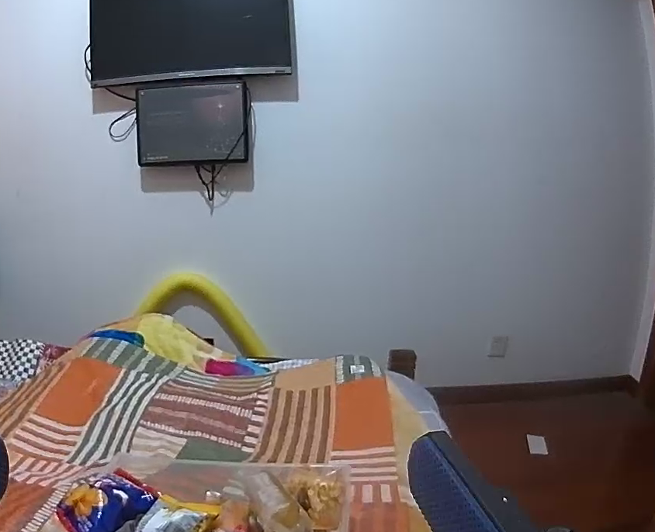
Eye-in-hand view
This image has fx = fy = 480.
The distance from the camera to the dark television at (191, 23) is 148.4 centimeters.
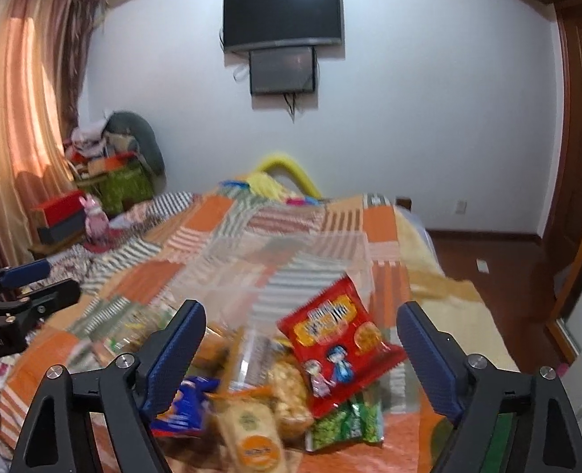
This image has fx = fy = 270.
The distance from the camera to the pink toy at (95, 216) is 102.3 centimeters.
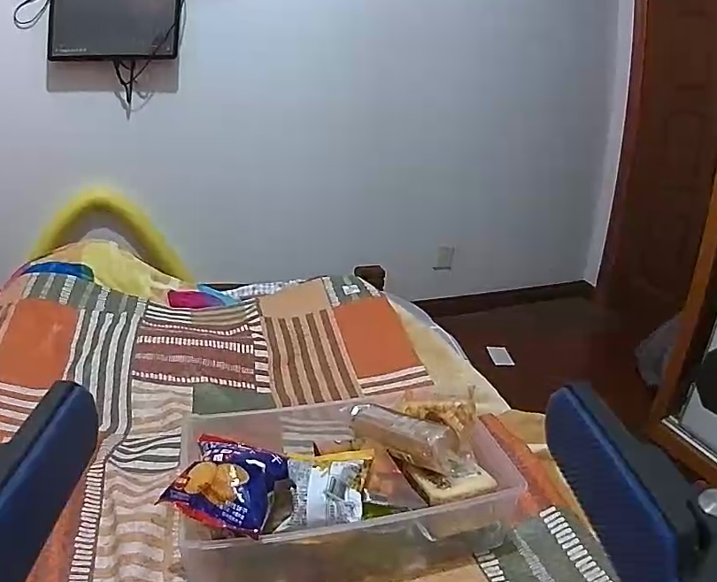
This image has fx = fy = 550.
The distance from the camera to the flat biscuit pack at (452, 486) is 39.2 centimeters.
